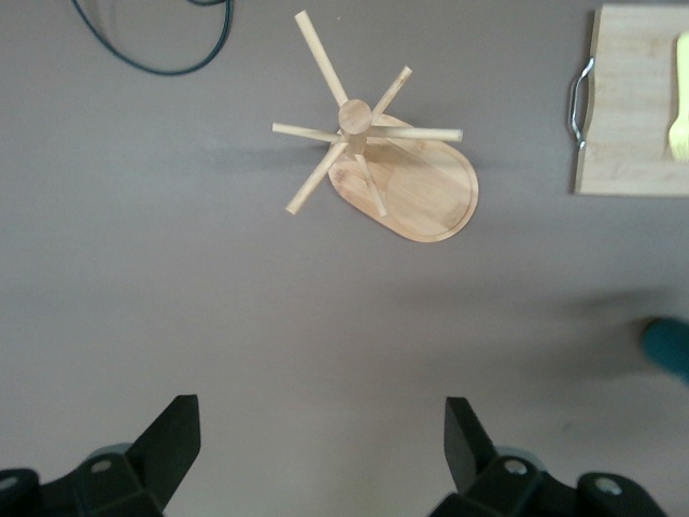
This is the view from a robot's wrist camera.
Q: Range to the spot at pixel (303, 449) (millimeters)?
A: Close to 658 millimeters.
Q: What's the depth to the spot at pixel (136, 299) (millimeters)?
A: 618 millimeters.
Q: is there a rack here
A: yes
